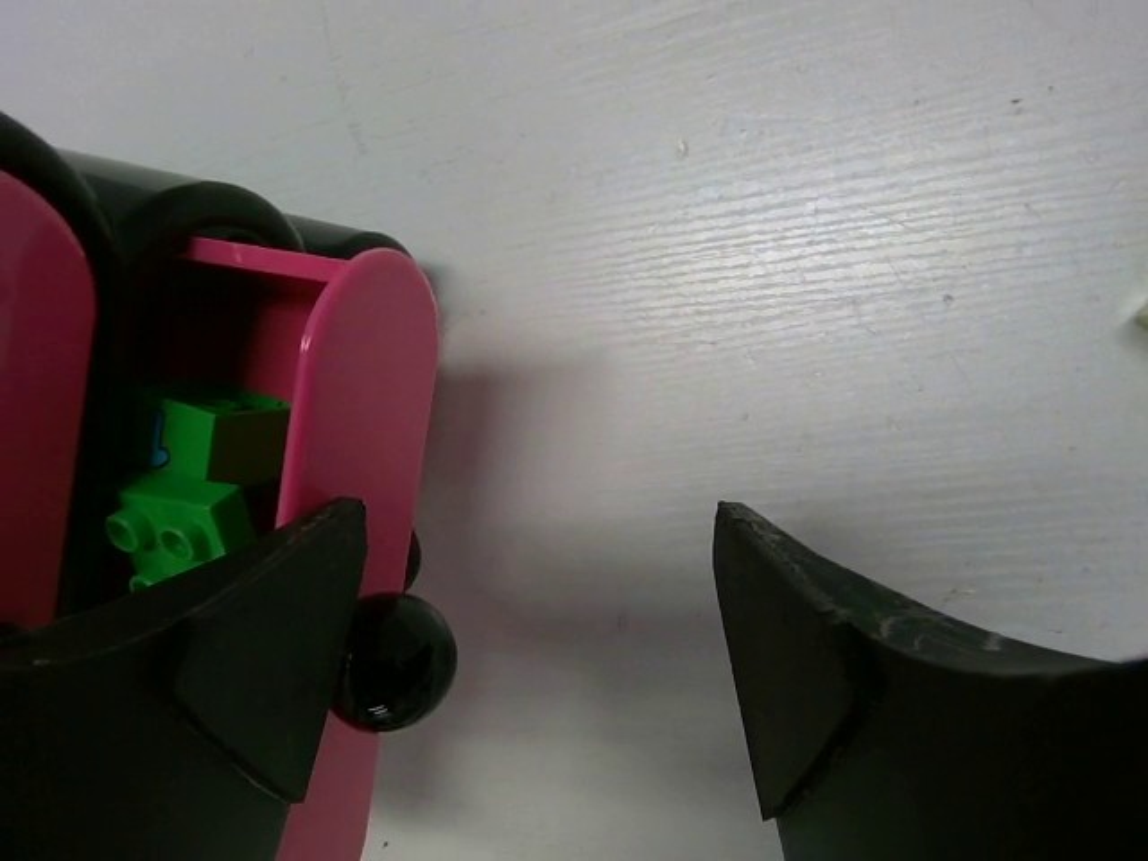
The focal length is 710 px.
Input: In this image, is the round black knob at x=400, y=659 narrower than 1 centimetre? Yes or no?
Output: No
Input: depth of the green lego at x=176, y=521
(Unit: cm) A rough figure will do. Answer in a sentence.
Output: The green lego at x=176, y=521 sits 14 centimetres from the camera.
